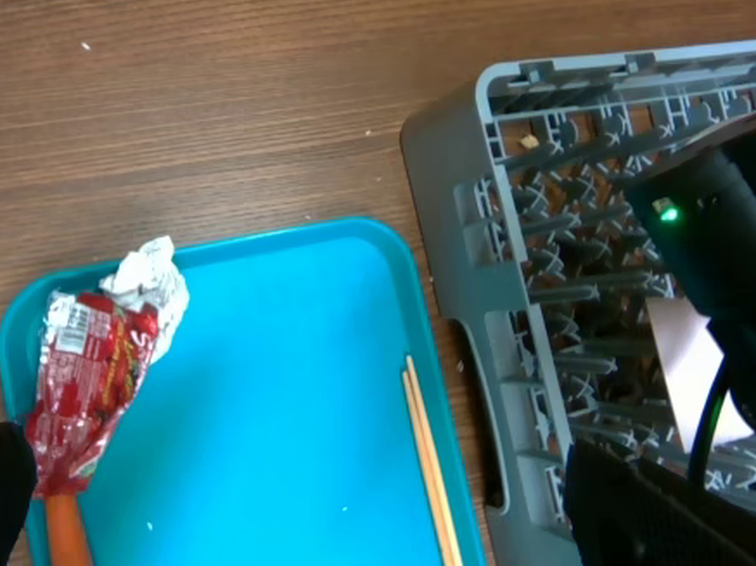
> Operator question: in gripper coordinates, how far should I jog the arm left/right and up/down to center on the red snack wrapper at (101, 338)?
left 12.8 cm, then down 13.3 cm
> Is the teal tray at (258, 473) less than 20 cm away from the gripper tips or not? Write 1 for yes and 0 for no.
0
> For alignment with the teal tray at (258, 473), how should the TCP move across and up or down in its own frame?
left 3.1 cm, then down 24.7 cm
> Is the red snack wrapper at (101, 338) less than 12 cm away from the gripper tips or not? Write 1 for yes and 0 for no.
0
